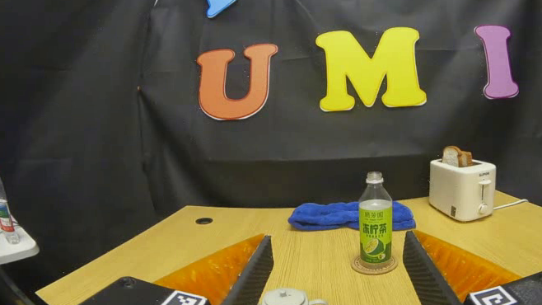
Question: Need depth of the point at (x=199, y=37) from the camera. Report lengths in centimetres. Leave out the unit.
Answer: 95.3

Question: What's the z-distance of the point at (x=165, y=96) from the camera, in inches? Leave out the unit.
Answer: 37.4

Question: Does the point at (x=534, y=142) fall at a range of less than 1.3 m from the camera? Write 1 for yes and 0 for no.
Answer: 1

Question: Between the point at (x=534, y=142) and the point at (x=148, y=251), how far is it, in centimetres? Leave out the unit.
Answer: 121.1

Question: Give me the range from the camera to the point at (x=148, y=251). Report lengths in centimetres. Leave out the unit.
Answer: 54.3

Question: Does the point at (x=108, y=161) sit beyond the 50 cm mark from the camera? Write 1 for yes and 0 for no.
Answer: 1

